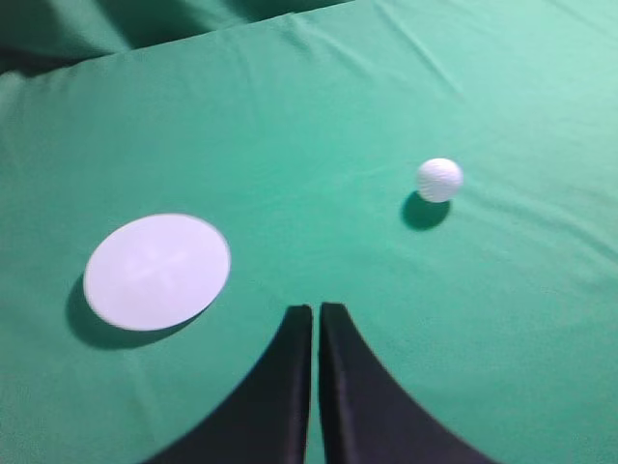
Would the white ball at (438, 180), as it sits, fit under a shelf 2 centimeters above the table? no
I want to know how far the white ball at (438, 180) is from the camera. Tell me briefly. Around 41.8 centimeters.
